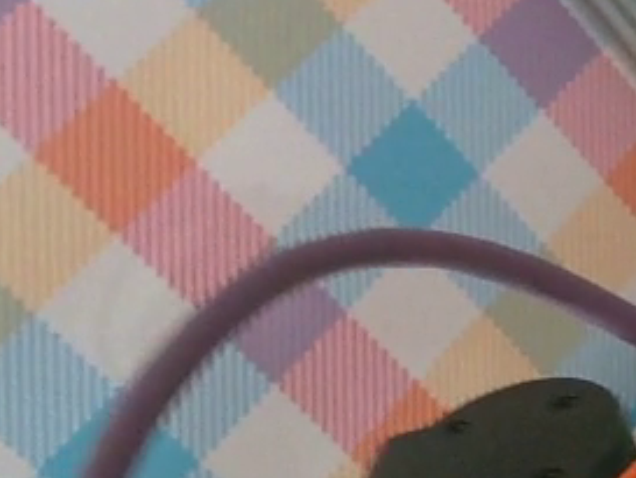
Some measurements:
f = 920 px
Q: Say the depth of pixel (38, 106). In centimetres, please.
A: approx. 77.4 cm
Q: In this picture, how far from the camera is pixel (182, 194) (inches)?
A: approx. 30.8 in
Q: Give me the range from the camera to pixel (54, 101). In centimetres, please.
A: approx. 77.7 cm
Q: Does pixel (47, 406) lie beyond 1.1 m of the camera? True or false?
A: false
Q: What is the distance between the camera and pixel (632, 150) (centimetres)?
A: approx. 85.5 cm
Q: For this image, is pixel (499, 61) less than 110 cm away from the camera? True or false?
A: true
